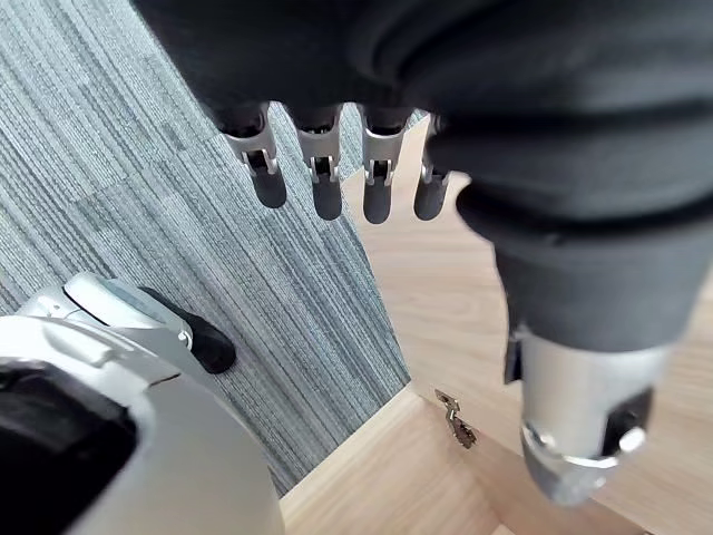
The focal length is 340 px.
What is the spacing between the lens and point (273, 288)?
1.979 ft

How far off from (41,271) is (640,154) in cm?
65.1

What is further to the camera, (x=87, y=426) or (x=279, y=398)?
(x=279, y=398)

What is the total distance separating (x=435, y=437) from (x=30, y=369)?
0.629 metres

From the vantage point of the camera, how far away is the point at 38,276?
46.9 cm

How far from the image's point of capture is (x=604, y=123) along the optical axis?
0.038 meters

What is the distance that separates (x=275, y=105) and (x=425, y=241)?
1.272 ft

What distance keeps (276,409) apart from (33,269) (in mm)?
417

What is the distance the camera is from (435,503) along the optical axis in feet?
2.144

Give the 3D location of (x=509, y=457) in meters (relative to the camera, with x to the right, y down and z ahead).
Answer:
(0.200, 0.253, 0.474)

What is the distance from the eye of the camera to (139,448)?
0.326 feet

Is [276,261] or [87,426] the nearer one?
[87,426]

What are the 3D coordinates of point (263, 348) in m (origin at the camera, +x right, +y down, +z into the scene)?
(-0.184, 0.127, 0.599)

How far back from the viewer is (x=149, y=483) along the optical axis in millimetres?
112

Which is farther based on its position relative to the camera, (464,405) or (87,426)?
(464,405)

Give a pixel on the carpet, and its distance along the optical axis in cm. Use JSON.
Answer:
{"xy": [167, 168], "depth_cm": 53.1}

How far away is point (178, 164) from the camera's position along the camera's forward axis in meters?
0.537

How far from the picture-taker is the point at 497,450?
0.498 m
